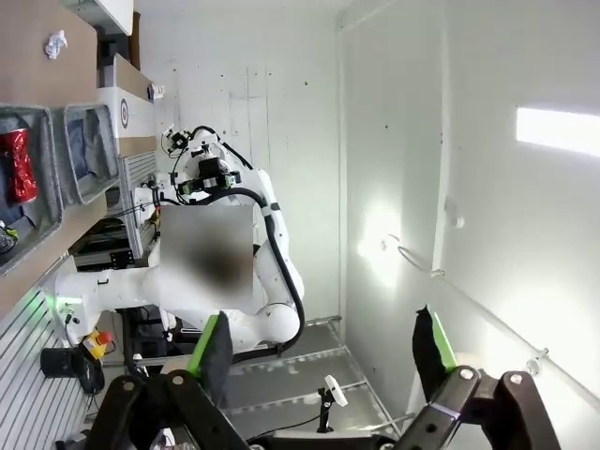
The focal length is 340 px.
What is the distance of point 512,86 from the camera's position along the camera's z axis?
1.600 m

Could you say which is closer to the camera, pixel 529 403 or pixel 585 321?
pixel 529 403

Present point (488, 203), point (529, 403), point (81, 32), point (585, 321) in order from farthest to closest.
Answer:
point (488, 203)
point (585, 321)
point (81, 32)
point (529, 403)

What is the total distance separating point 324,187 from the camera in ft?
12.762

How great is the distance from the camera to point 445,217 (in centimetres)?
237.0

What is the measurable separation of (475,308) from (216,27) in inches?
138.07

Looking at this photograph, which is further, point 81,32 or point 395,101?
point 395,101

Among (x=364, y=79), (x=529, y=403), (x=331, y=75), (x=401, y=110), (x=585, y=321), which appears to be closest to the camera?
(x=529, y=403)

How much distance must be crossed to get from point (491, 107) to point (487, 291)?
1194 millimetres

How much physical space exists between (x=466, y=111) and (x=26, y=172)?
232.7 centimetres

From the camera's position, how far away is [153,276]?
2.622 ft

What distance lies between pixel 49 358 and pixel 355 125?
136.17 inches

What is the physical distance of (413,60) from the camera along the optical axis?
244.1 cm

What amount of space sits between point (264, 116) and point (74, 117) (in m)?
2.917

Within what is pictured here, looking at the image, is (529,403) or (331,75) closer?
(529,403)

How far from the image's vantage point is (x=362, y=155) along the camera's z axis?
137.75 inches

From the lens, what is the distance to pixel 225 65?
3171 mm

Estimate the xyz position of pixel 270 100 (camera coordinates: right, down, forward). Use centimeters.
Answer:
(-36.3, -137.8, 341.9)

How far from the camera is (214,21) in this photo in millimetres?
2982

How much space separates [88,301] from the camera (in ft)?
2.565

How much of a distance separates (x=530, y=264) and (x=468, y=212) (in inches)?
24.06

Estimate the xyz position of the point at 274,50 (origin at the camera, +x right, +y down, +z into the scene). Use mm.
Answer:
(-324, -1922, 3264)

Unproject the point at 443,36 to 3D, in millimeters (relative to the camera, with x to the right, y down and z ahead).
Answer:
(1001, -1400, 2023)
